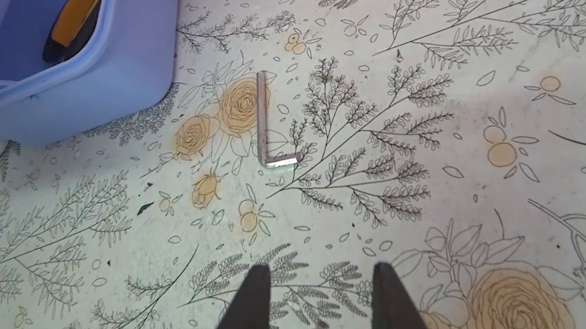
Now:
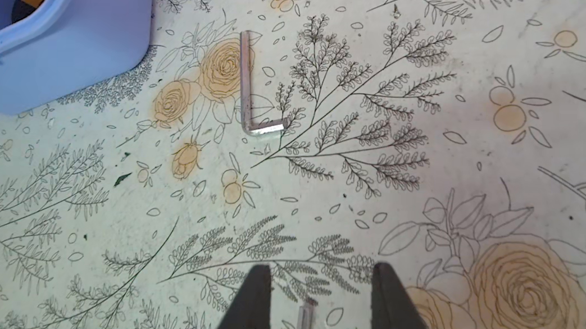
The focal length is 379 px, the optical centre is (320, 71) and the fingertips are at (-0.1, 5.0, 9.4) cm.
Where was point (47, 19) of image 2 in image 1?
[89, 60]
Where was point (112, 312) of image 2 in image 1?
out of view
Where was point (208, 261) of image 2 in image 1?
[226, 287]
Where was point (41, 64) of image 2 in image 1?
[74, 100]
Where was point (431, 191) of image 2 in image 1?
[432, 221]
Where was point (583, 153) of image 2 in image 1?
[568, 187]
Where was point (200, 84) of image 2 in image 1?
[219, 119]
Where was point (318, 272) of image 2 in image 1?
[329, 297]
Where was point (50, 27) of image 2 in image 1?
[90, 66]
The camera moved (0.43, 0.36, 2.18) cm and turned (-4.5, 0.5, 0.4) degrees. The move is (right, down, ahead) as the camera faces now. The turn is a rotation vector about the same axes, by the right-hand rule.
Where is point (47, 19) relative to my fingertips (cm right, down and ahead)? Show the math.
Same point in image 1: (89, 60)
Lens distortion: small
Corrected for the turn = (89, 60) rotated by (4.5, -0.5, -0.4) degrees = (83, 32)
Disparity in x = 83 - 47 = 36 px
Pixels from centre = 83 - 320 = -237 px
Depth = (focal length * move right - pixels from centre * move ahead) / disparity = (379 * 0.43 - (-237) * 2.18) / 36 = (162.97 - (-516.66)) / 36 = 679.63 / 36 = 18.9 cm
Right of the camera ~ -13.6 cm
Down from the camera ~ -2.4 cm
From the fingertips = (right, down, depth) - fingertips = (-13.6, -2.4, 18.9) - (-0.1, 5.0, 9.4) = (-13.5, -7.4, 9.5) cm
Is that point where the fingertips would close? no
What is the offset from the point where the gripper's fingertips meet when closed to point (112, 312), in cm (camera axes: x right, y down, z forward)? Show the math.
Same point in image 1: out of view, so can't triangulate
Depth by eye ~ 19.7 cm
Right of the camera ~ -10.8 cm
Down from the camera ~ 11.8 cm
From the fingertips = (right, down, depth) - fingertips = (-10.8, 11.8, 19.7) - (-0.1, 5.0, 9.4) = (-10.7, 6.8, 10.3) cm
Is that point where the fingertips would close? no
